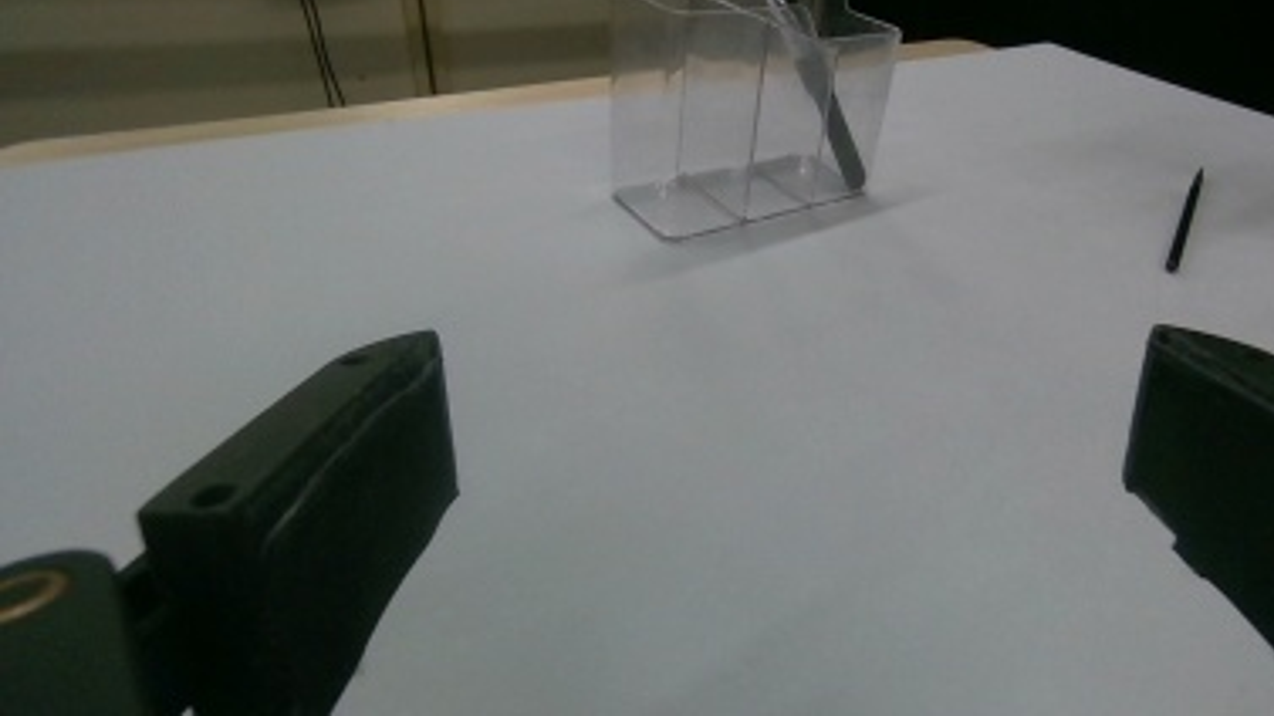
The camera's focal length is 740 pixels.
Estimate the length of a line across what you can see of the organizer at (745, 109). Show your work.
Physical size ≈ 13.1 cm
Opposite edges: (613, 75), (890, 75)
Apparent size = 890 - 613 = 277 px
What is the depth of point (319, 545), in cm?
6.5
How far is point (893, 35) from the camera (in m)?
0.338
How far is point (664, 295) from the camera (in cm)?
29.8
